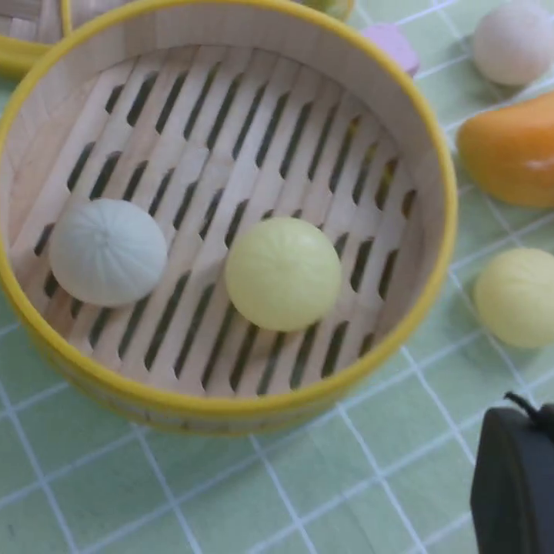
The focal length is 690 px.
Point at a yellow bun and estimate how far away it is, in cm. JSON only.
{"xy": [525, 295], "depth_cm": 34.9}
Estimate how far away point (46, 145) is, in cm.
34.6
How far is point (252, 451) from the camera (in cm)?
34.0
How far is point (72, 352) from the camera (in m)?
0.279
